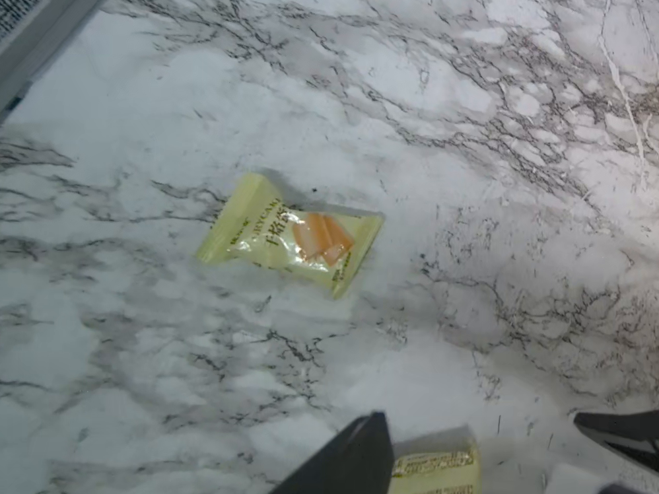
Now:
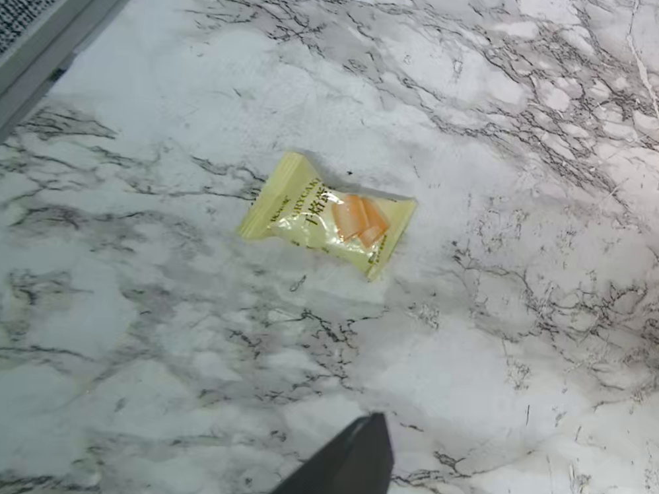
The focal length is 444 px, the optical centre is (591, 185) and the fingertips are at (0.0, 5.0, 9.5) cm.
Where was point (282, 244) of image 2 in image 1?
[245, 265]
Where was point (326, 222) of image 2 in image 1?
[287, 242]
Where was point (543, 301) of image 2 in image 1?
[514, 310]
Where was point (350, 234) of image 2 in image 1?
[312, 253]
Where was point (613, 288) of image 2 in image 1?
[585, 293]
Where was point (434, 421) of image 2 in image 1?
[403, 436]
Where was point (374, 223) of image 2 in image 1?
[337, 241]
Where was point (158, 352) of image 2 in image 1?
[120, 380]
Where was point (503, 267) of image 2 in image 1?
[473, 277]
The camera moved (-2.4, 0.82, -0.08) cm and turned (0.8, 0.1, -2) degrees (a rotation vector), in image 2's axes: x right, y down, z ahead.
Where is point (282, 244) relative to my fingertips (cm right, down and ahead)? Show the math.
In image 1: (245, 265)
Lens distortion: small
Corrected for the turn = (245, 265) rotated by (-0.8, -0.1, 2) degrees = (240, 259)
Disparity in x = 240 - 282 = -42 px
Pixels from centre = 240 - 591 = -351 px
Depth = (focal length * move right - pixels from centre * move ahead) / disparity = (444 * (-2.4) - (-351) * (-0.08)) / (-42) = (-1065.6 - 28.08) / (-42) = -1093.68 / (-42) = 26.0 cm
Right of the camera ≈ -18.2 cm
Down from the camera ≈ 3.2 cm
From the fingertips = (right, down, depth) - fingertips = (-18.2, 3.2, 26.0) - (0.0, 5.0, 9.5) = (-18.2, -1.8, 16.5) cm
Would closing now pinch that exact spot? no
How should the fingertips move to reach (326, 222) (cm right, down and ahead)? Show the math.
In image 1: (287, 242)
Lens distortion: small
Corrected for the turn = (287, 242) rotated by (-0.8, -0.1, 2) degrees = (283, 238)
Disparity in x = 283 - 326 = -43 px
Pixels from centre = 283 - 591 = -308 px
Depth = (focal length * move right - pixels from centre * move ahead) / disparity = (444 * (-2.4) - (-308) * (-0.08)) / (-43) = (-1065.6 - 24.64) / (-43) = -1090.24 / (-43) = 25.4 cm
Right of the camera = (x - centre x) * depth / focal length = (326 - 591) * 25.4 / 444 = -15.2 cm
Down from the camera = (y - centre y) * depth / focal length = (222 - 185) * 25.4 / 444 = 2.1 cm
From the fingertips = (right, down, depth) - fingertips = (-15.2, 2.1, 25.4) - (0.0, 5.0, 9.5) = (-15.2, -2.9, 15.9) cm
Would closing now pinch that exact spot? no
